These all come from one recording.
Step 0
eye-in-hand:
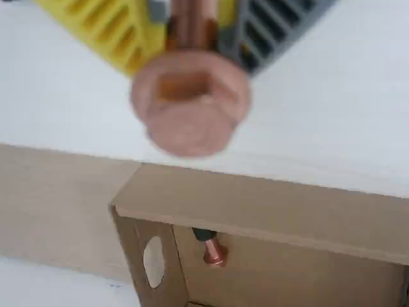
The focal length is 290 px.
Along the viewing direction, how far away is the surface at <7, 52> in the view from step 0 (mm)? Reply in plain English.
The distance from the camera to the surface at <7, 52> in the view from step 0 is 201 mm.
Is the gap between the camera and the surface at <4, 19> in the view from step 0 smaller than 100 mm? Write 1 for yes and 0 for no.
0
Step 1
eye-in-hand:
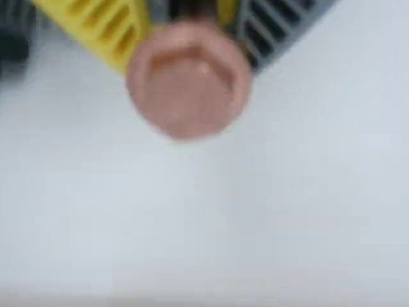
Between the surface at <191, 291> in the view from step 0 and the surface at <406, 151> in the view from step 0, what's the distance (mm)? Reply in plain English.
The surface at <191, 291> in the view from step 0 and the surface at <406, 151> in the view from step 0 sit about 227 mm from each other.
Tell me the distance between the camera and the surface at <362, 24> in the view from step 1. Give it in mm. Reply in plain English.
The camera is separated from the surface at <362, 24> in the view from step 1 by 323 mm.
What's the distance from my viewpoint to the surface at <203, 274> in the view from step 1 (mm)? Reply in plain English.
From where the picture was taken, the surface at <203, 274> in the view from step 1 is about 235 mm away.
